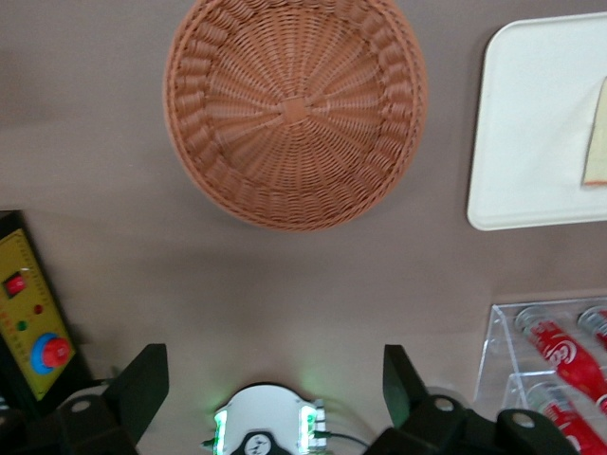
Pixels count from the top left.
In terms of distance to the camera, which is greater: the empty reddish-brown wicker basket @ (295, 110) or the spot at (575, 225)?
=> spot at (575, 225)
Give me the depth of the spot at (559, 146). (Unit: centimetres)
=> 48.8
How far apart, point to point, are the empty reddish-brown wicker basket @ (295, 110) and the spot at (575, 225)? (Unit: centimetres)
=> 44.4
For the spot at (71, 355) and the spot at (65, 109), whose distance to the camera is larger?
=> spot at (71, 355)
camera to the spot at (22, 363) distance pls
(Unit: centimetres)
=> 49.5
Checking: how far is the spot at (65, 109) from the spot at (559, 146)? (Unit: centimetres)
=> 64.0
